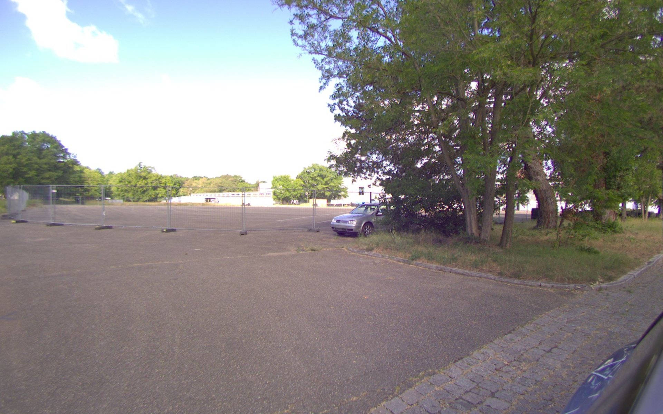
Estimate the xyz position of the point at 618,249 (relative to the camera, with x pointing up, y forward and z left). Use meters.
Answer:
(-1.41, 10.92, -9.30)

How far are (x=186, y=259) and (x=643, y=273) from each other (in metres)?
10.9

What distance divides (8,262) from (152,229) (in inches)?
317

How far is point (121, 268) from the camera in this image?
7.23 m

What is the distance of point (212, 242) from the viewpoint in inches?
473

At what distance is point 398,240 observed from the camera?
9856 mm

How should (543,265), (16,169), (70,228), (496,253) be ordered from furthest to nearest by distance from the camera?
(16,169)
(70,228)
(496,253)
(543,265)

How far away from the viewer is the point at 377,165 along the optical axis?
18.5 meters

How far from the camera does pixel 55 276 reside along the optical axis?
6.50 meters

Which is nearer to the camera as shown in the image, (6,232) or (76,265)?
(76,265)

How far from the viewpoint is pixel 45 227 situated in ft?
53.6

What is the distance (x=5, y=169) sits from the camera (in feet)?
183

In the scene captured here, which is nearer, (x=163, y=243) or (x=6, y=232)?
(x=163, y=243)

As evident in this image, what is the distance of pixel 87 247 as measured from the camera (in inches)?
400

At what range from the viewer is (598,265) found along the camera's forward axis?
7.77 meters

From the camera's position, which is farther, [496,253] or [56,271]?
[496,253]

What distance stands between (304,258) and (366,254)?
76.1 inches

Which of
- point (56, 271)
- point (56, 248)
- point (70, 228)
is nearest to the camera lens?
point (56, 271)

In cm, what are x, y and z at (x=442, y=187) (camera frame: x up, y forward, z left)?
(58, 1301, -437)

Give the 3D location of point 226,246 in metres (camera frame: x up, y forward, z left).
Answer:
(-1.34, 11.01, 3.23)

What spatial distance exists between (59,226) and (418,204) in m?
16.9

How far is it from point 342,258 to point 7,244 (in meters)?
10.4

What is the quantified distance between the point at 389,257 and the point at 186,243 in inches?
264
